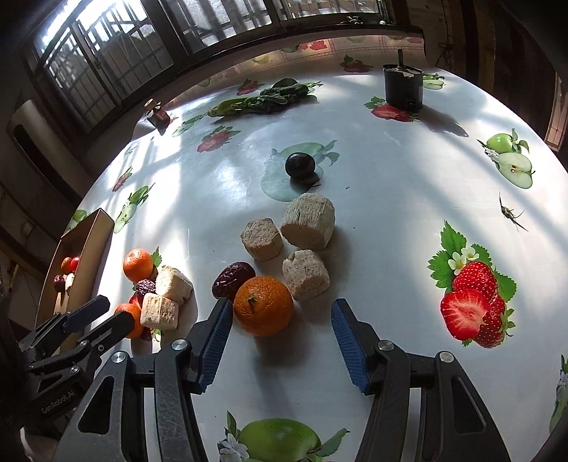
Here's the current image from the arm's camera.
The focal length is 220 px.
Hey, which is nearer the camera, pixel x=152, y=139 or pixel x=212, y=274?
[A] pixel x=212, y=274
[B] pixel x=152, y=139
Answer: [A] pixel x=212, y=274
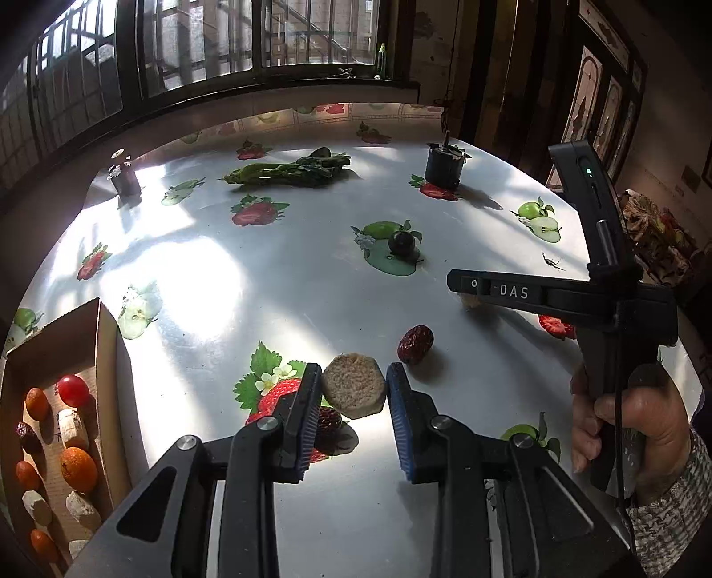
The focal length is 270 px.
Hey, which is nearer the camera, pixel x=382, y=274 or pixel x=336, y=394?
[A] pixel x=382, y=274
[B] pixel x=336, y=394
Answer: [B] pixel x=336, y=394
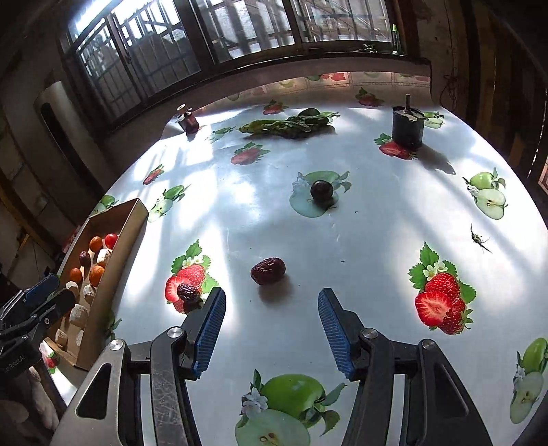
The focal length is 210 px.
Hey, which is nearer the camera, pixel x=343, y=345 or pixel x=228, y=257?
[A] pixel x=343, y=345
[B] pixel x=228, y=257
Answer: [A] pixel x=343, y=345
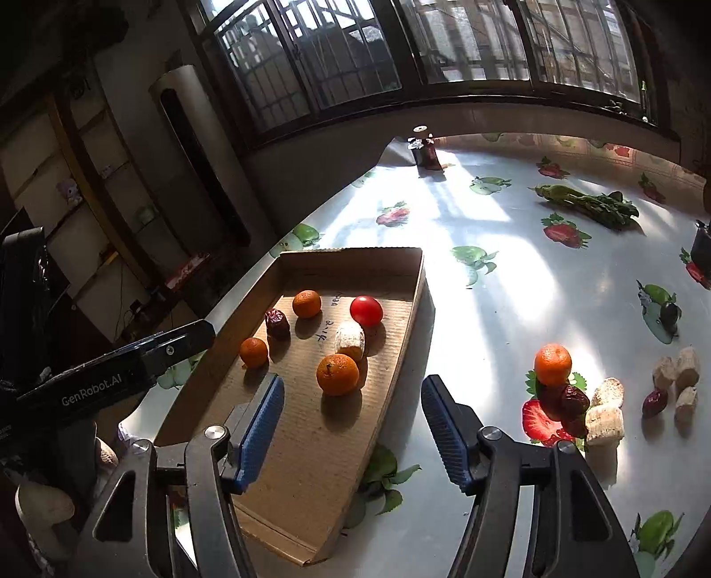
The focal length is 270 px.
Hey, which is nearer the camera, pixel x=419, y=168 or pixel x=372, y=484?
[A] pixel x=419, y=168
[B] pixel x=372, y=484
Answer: [B] pixel x=372, y=484
